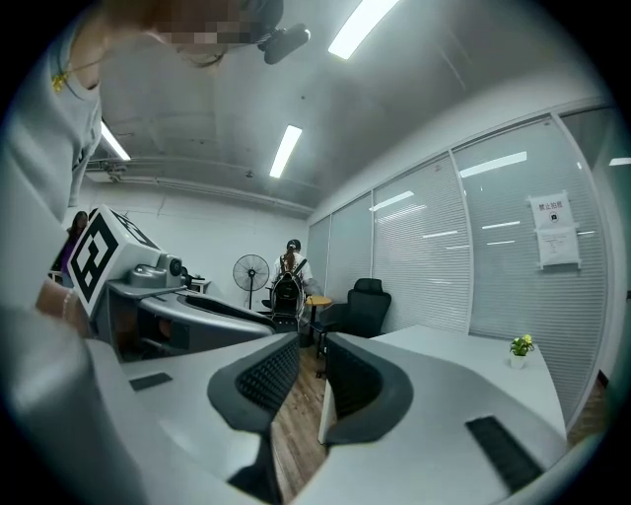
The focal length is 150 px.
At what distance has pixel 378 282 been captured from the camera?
5.021 ft

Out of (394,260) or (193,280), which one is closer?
(394,260)

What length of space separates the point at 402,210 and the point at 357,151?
5.099ft

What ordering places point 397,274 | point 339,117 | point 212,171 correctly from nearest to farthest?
1. point 397,274
2. point 339,117
3. point 212,171

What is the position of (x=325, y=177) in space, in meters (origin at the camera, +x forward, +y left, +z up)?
(3.114, -0.226, 1.760)

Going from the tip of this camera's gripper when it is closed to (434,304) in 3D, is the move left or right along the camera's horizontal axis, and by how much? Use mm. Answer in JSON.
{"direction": "right", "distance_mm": 1015}

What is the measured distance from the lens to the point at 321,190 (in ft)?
10.793

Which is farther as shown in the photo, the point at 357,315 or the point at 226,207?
the point at 226,207

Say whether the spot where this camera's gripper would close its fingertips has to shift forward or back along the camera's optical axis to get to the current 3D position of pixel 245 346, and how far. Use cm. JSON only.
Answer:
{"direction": "back", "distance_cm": 3.2}

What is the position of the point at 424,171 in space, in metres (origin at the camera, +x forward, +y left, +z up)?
(1.211, -1.119, 0.867)

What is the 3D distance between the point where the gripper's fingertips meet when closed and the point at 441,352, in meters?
0.948

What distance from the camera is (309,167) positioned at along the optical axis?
9.391 feet

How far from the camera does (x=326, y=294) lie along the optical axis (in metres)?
2.595

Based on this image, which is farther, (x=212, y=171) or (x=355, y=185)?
(x=212, y=171)

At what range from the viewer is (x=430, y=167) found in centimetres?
115.1

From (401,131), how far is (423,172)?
0.763 m

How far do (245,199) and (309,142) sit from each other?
1.797 m

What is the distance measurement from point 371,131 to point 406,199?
1424 mm

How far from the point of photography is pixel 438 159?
1.061m

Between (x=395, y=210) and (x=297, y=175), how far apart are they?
247.7 cm

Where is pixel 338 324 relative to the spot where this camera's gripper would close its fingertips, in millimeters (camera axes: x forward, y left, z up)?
(1480, -266, -739)

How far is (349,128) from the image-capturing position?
1.891 m

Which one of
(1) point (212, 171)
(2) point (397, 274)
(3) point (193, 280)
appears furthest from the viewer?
(1) point (212, 171)

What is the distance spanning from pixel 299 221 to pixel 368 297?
2693mm

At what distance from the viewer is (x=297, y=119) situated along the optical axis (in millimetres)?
1844

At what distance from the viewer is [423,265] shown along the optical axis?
118.7 cm

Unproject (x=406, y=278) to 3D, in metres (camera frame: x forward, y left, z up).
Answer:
(1.327, -0.897, -0.231)
